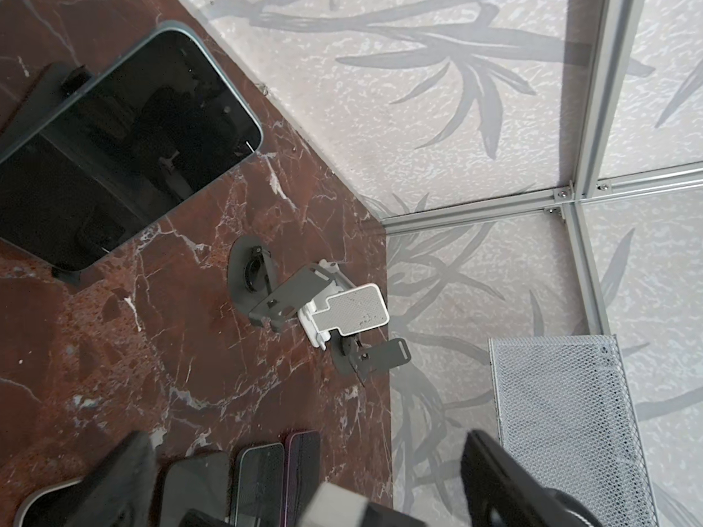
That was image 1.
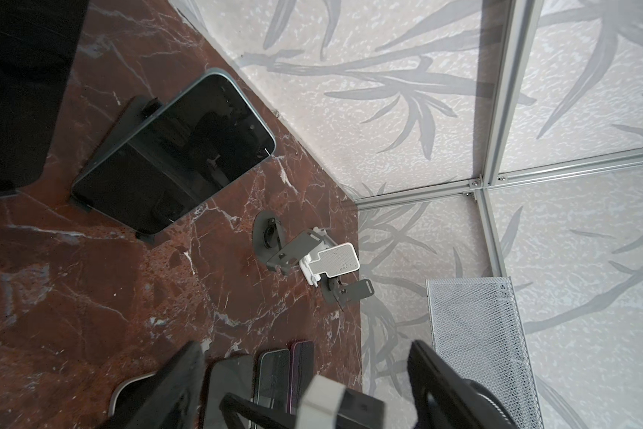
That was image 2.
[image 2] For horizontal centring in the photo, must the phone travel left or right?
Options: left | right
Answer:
right
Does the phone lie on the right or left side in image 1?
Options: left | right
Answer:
left
